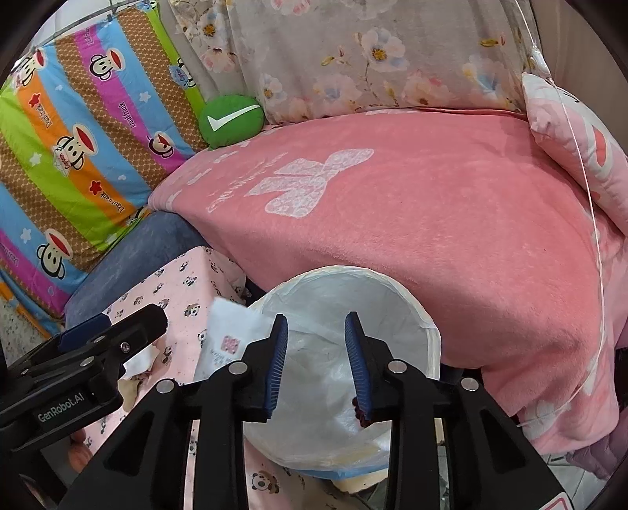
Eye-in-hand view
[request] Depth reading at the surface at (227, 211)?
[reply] 20in or so.
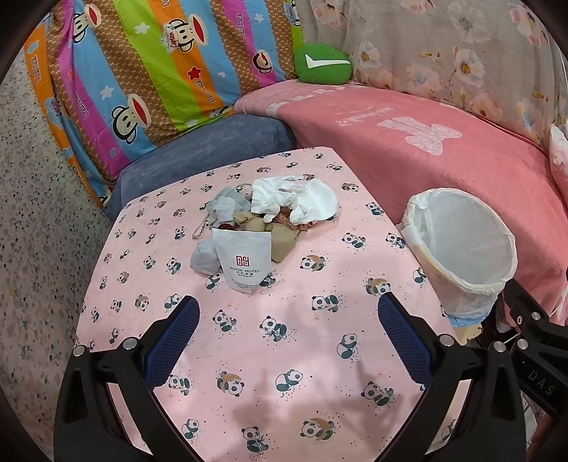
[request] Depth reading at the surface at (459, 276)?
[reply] 16in or so.
